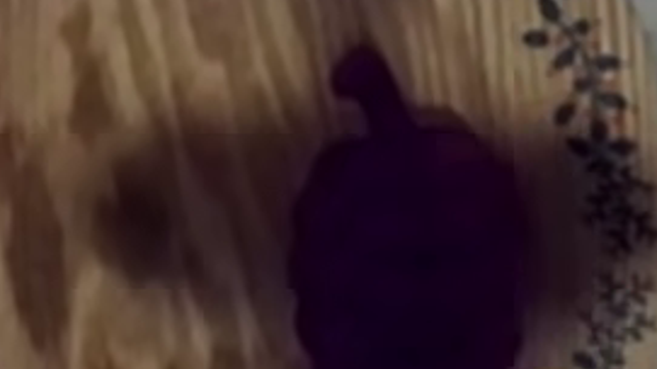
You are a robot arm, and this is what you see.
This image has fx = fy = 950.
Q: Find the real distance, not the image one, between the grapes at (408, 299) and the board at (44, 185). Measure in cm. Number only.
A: 13.6
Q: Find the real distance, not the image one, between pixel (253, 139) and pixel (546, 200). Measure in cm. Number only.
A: 9.0
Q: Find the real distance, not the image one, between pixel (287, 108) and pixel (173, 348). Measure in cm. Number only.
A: 8.6
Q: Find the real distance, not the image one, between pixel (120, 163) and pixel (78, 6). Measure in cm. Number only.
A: 5.3
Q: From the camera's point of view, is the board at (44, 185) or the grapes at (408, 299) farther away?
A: board
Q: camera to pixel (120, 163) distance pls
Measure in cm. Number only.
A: 29.7
